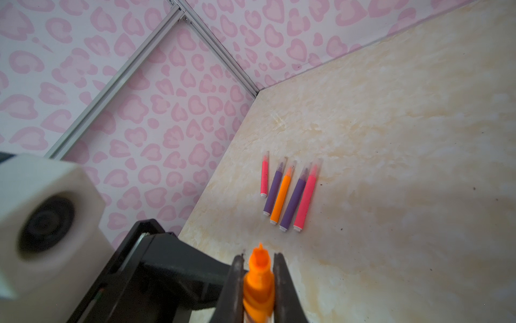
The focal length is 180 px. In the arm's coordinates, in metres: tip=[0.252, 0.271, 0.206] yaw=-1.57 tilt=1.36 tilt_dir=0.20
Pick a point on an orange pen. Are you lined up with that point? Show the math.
Orange pen: pixel (260, 276)
Going straight down, the gripper lands at: (254, 265)
Gap right in the image: about 0.014 m
Gap up in the image: about -0.010 m
Image right, in the arm's axes = (cos(yaw), sin(yaw)) = (cos(-1.57), sin(-1.57)) = (0.001, -1.000)
Image up, in the arm's axes = (-sin(yaw), cos(yaw)) = (1.000, 0.001)
Move = gap right * image right + gap up * image up = 0.014 * (0.001, -1.000) + (-0.010) * (1.000, 0.001) = (-0.010, -0.014) m
Target = tip + move = (0.252, 0.271) + (-0.010, -0.014) = (0.242, 0.257) m
Length of the move = sqrt((-0.010)^2 + (-0.014)^2) = 0.017 m
Lined up (within 0.02 m)? 0.017 < 0.02, so yes
